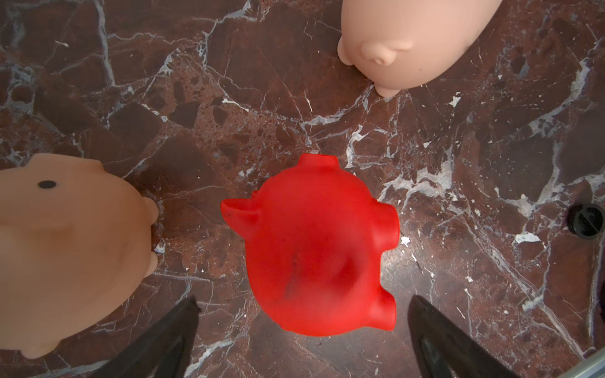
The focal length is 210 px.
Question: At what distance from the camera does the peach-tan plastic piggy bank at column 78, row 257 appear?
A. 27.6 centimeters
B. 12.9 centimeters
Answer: B. 12.9 centimeters

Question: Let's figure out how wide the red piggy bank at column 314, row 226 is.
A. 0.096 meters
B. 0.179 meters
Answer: A. 0.096 meters

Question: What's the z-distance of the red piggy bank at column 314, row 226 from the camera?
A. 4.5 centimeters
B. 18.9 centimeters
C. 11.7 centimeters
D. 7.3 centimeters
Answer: C. 11.7 centimeters

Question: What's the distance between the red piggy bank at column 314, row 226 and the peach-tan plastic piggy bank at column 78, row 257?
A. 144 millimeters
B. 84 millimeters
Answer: A. 144 millimeters

